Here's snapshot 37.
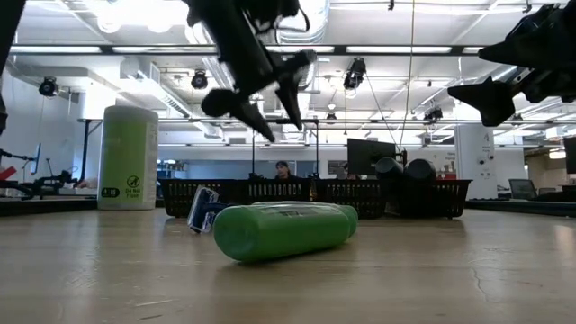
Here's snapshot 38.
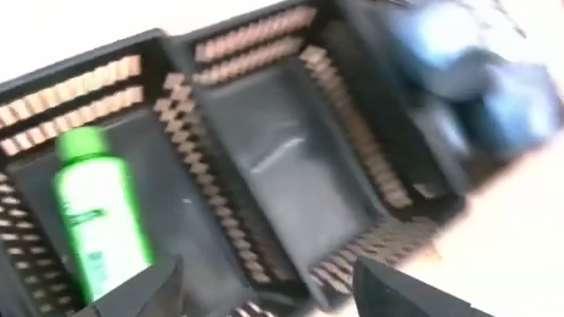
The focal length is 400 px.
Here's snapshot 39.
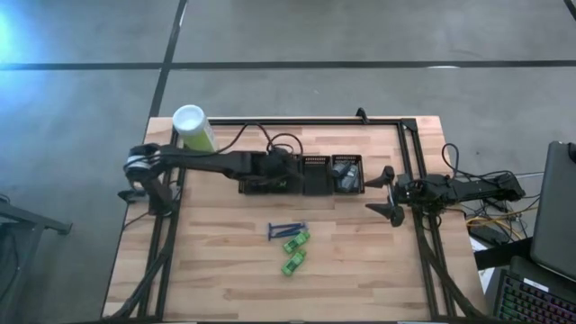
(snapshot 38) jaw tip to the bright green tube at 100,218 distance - 11.2 cm.
